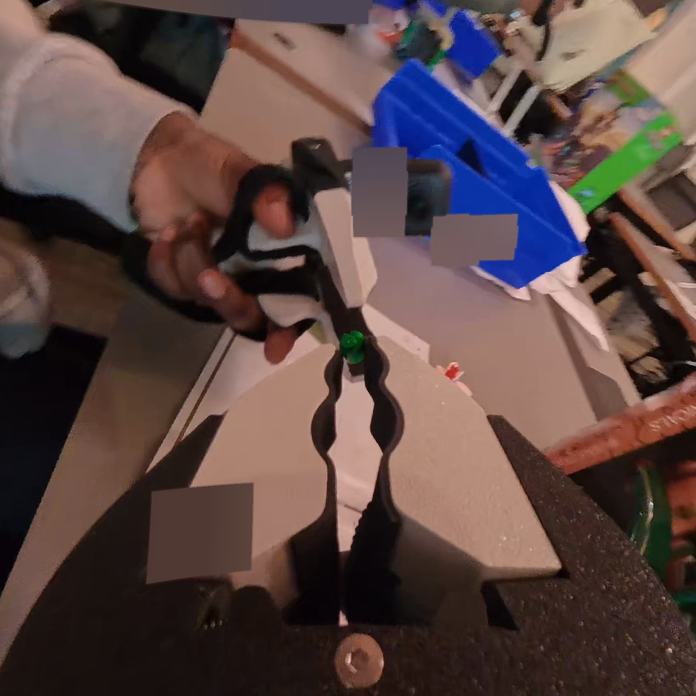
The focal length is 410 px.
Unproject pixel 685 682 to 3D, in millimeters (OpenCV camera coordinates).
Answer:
(42, 42, 46)

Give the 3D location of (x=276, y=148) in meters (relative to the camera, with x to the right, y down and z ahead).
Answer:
(-0.075, -0.211, 0.461)

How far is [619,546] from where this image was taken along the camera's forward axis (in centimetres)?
6.3

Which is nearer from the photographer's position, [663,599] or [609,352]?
[663,599]

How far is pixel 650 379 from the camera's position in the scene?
2.29 m

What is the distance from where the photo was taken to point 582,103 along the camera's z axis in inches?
36.27

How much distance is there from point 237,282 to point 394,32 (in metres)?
1.08

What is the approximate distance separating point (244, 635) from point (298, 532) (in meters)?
0.02

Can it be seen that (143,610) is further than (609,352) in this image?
No

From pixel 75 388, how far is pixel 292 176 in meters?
0.27

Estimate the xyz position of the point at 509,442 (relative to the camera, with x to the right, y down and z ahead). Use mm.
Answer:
(35, 21, 85)

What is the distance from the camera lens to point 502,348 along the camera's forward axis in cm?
49.9

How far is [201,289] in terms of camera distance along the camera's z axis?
21.1 cm

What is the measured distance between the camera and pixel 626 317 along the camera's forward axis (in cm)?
257.9

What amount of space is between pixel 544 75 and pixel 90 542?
3.680ft

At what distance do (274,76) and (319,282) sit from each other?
1.572 feet

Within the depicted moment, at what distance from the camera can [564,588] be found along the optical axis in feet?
0.19

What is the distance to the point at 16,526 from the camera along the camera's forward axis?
28.5cm

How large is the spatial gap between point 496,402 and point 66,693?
1.392 feet

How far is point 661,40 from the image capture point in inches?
189.38
